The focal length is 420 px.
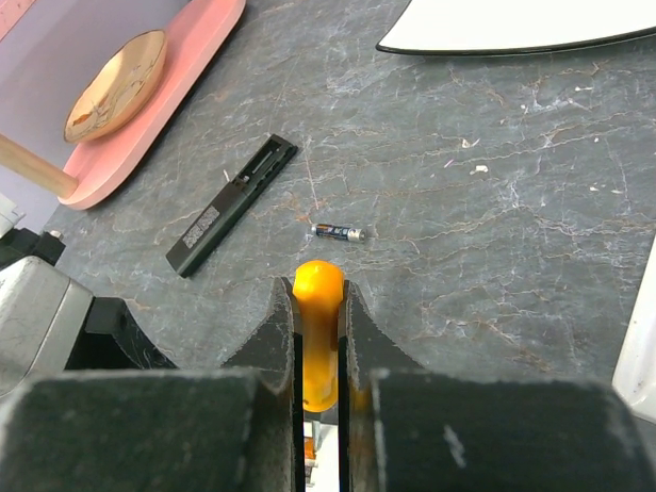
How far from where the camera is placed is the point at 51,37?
626 mm

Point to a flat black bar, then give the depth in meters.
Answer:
(232, 205), 0.359 meters

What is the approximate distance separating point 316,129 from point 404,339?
212 millimetres

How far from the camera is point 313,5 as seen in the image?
1.589 feet

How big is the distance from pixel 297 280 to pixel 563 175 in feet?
0.604

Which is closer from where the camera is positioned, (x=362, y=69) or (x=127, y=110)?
(x=362, y=69)

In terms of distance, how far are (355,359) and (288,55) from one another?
17.40 inches

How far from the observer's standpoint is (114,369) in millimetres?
196

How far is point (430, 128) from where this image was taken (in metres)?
0.300

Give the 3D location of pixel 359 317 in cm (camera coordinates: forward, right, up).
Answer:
(11.8, 0.9, -2.0)

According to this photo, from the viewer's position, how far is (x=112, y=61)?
0.622 m

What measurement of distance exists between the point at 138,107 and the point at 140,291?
260 mm

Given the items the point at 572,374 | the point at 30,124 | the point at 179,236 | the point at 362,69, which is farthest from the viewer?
the point at 30,124

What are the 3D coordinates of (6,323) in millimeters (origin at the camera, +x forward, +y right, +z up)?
(113, -88, -21)

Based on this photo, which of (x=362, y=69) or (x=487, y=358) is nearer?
(x=487, y=358)

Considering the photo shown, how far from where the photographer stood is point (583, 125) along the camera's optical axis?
9.43 inches

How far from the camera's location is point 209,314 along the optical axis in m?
0.329

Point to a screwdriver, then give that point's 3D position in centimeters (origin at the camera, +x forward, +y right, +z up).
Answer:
(317, 359), at (13.5, -0.3, -3.7)

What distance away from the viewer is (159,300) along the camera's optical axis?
0.372 meters
